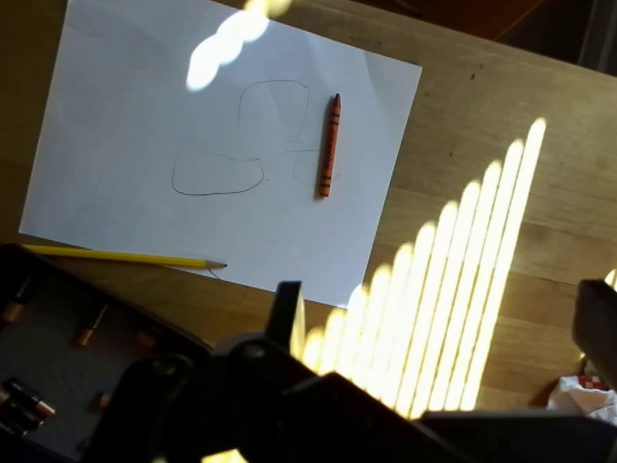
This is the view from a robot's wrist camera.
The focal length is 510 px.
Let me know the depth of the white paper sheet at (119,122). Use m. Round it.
About 0.42 m.
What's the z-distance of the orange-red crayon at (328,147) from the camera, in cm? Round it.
About 43 cm.
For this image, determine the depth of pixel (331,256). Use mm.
About 445 mm.
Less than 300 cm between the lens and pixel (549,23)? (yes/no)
Yes.
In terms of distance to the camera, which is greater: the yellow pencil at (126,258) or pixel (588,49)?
Pixel (588,49).
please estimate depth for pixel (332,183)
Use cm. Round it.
About 44 cm.
